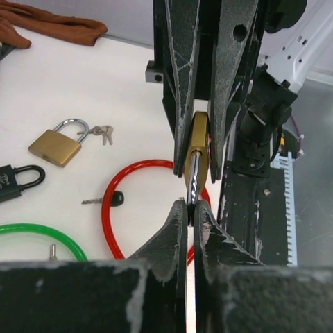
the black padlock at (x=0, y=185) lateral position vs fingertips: 277 mm left
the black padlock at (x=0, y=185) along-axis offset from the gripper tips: 173 mm
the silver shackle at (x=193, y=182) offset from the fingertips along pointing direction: 7 mm
